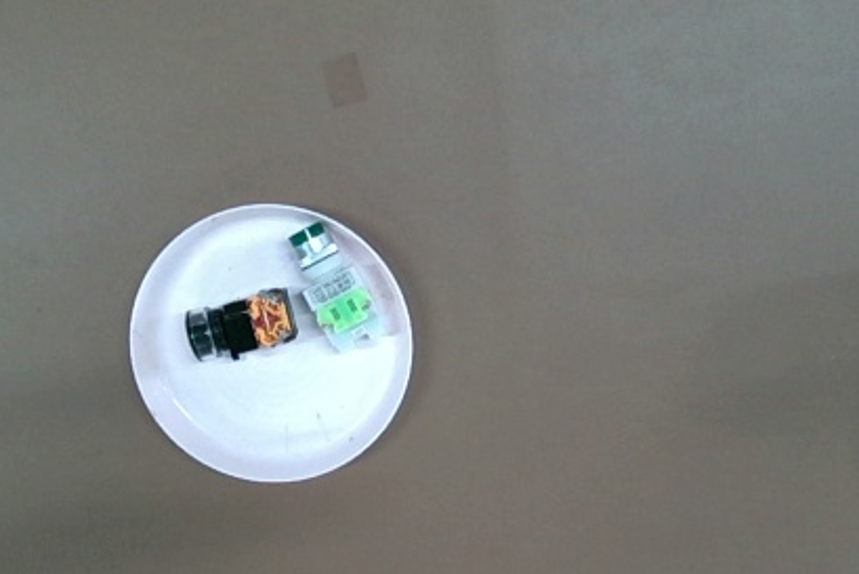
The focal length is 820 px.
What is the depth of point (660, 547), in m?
0.578
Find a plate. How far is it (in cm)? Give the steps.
Position in the image: (290, 413)
Endpoints: (131, 342), (412, 342)
Apparent size = 412 - 131 = 281 px
Actual size ≈ 18.5 cm
Depth = focal length * actual size / apparent size = 820 * 18.5 / 281 = 54.0 cm
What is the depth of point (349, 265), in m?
0.527
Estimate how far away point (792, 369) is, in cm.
55.5
